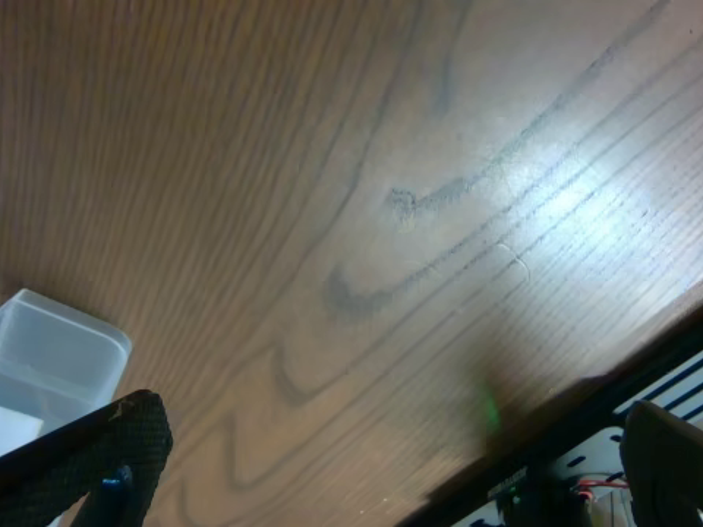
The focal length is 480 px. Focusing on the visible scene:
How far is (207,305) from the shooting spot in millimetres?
285

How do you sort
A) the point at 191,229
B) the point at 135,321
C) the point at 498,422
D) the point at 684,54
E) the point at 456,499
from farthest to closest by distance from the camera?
the point at 456,499, the point at 498,422, the point at 135,321, the point at 191,229, the point at 684,54

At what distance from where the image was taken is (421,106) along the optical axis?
0.206 meters

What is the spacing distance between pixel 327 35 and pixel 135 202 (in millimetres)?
127

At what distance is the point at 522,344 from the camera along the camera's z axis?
0.962 ft

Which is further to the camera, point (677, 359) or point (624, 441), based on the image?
point (677, 359)

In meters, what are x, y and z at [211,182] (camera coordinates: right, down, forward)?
(-0.067, -0.039, 0.235)

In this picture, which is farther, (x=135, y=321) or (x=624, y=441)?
(x=135, y=321)

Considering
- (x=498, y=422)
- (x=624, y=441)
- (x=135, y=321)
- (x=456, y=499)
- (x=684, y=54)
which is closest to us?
(x=624, y=441)

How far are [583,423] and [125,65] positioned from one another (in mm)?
337

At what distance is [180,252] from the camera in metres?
0.263

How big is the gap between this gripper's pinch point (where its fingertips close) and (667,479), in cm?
5.0

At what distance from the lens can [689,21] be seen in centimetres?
17.8

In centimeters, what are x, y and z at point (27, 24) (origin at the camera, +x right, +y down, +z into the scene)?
(-12.8, -9.5, 19.6)

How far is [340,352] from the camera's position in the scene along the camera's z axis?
30.5cm

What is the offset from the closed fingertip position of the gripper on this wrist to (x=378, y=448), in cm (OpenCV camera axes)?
(1.5, 11.1, 27.7)

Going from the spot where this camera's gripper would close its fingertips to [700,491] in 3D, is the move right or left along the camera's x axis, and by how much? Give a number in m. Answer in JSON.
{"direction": "right", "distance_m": 0.046}

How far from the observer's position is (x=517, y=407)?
334 mm

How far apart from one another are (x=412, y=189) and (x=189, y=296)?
0.144 m

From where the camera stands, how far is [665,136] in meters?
0.207

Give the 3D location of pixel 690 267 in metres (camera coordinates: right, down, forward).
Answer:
(0.190, 0.002, 0.251)

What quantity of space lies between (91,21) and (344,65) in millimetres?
101

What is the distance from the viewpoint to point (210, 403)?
1.126 feet

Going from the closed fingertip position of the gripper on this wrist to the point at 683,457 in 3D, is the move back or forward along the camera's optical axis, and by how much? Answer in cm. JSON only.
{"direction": "back", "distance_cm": 2.3}

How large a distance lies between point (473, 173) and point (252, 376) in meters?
0.199

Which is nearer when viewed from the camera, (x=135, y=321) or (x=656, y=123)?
(x=656, y=123)

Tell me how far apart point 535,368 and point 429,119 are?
0.187 meters
